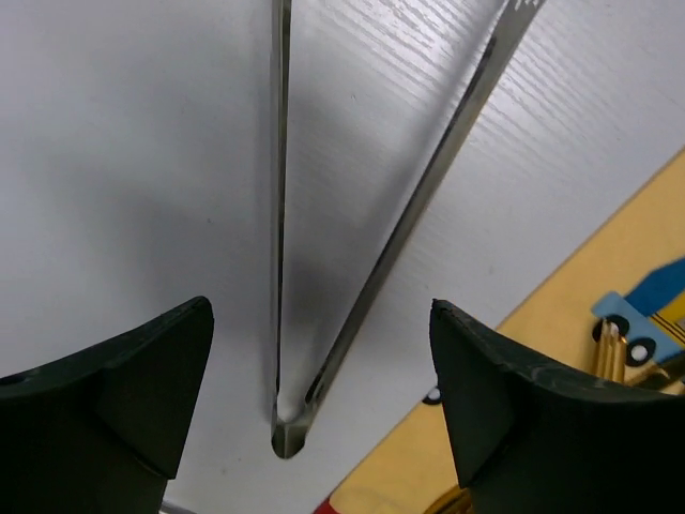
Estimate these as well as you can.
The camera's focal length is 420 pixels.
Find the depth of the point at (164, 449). 108mm from the camera.
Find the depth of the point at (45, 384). 73mm from the camera.
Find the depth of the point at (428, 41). 152mm from the camera.
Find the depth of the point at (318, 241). 187mm from the camera.
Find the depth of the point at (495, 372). 84mm from the camera.
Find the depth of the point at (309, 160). 172mm from the camera.
